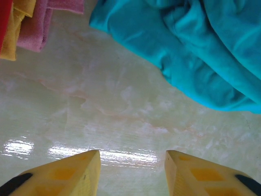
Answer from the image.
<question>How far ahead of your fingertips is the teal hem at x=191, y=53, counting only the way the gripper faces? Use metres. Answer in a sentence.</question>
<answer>The gripper's remaining advance to be level with the teal hem at x=191, y=53 is 0.103 m.</answer>
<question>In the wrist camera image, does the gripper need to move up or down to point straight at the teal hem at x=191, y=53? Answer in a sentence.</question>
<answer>In image space, the end effector points at the teal hem at x=191, y=53 after moving up.</answer>
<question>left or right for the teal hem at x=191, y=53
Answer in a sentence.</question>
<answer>Measured against the claw, the teal hem at x=191, y=53 lies right.</answer>
